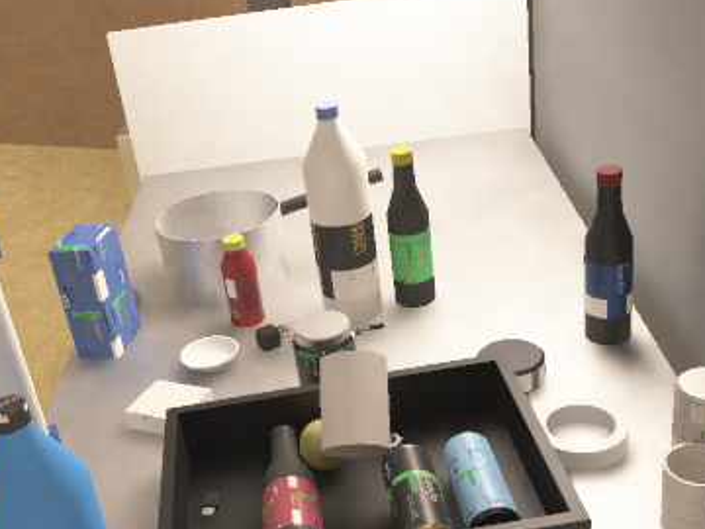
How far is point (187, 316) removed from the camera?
148.4cm

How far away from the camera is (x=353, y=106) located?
79.93 inches

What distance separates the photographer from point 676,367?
4.193 ft

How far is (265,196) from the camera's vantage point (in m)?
1.59

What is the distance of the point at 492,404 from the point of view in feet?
3.81

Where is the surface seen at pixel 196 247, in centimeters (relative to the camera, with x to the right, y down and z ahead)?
(-23.3, -2.5, 145.5)

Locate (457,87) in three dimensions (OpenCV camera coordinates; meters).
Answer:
(0.213, -0.361, 2.021)

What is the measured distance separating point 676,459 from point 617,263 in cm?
32.5

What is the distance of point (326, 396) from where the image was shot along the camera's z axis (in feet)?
3.32

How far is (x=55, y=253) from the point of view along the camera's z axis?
1.33 metres

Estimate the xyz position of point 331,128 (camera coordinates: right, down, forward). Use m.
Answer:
(-0.028, -0.180, 1.302)

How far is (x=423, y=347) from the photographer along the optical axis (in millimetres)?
1322

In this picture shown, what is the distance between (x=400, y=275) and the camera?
1.41 metres
